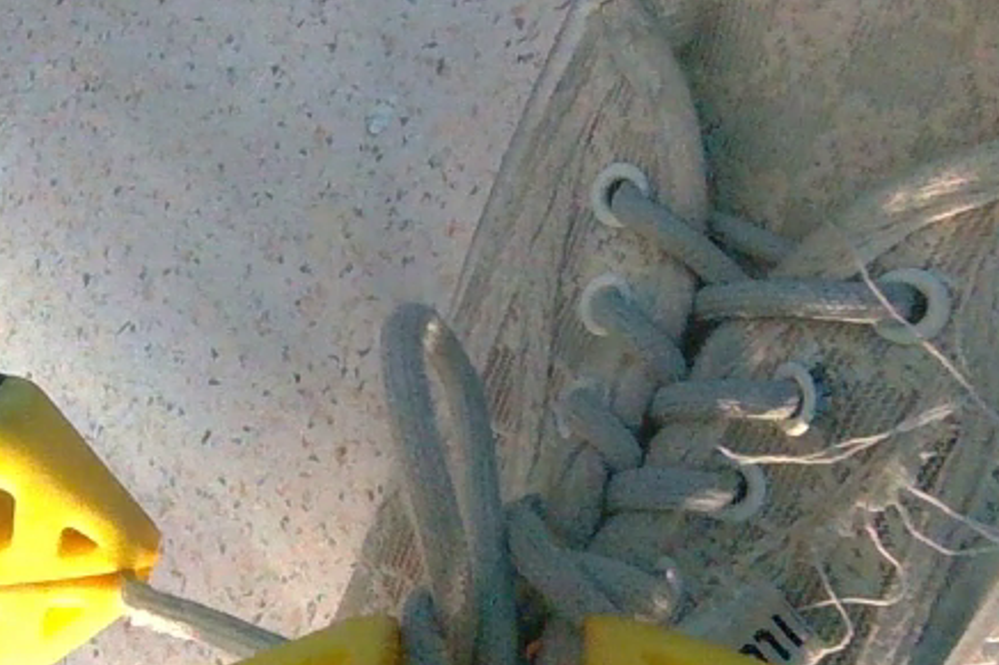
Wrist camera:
what's the x/y/z offset of the worn beige fabric sneaker from the fingertips in cm? camera axes: x forward, y right, z up (1.2, 4.0, 3.9)
Relative to the point where the closed fingertips meet, find the position of the small label along the camera axes x forward, y right, z up. Give the answer in cm. (1.4, 3.2, -0.1)
